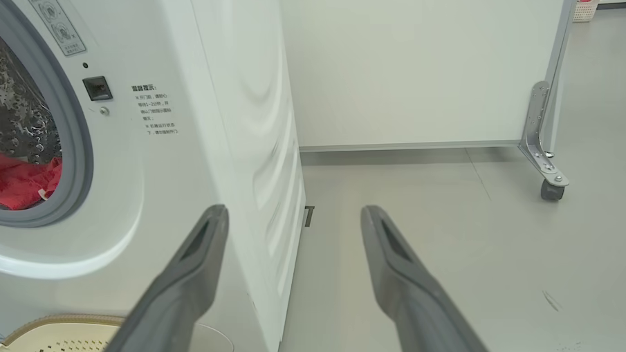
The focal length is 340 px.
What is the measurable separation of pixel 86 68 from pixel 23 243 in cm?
29.4

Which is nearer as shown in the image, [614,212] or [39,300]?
[39,300]

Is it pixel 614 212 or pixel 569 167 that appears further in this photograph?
pixel 569 167

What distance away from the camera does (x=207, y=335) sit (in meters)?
0.455

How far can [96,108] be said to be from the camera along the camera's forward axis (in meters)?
0.303

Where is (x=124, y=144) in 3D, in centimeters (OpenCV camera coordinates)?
(-18.5, -3.2, 31.5)

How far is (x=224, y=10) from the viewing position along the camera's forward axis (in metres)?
0.364

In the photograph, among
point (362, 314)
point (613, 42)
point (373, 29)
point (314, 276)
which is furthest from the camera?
point (613, 42)

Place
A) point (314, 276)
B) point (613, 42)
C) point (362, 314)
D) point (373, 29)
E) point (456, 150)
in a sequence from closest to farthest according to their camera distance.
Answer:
point (362, 314), point (314, 276), point (373, 29), point (456, 150), point (613, 42)

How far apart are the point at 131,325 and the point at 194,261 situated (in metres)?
0.022

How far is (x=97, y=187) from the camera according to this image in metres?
0.351

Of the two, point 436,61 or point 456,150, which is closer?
point 436,61

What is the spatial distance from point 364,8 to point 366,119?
259 millimetres

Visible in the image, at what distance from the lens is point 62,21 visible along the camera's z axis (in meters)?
0.266

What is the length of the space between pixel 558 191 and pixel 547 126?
0.203 metres

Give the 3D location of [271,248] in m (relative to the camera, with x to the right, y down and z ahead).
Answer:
(-0.066, 0.109, 0.505)

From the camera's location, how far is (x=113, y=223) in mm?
374

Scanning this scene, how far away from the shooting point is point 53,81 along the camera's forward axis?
0.950ft

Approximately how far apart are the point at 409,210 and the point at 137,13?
2.373ft

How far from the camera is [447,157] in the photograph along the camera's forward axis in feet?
3.389

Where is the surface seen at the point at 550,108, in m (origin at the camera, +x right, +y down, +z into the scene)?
(0.581, -0.166, 0.900)

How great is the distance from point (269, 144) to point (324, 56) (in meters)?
0.419

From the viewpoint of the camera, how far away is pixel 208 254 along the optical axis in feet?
0.279
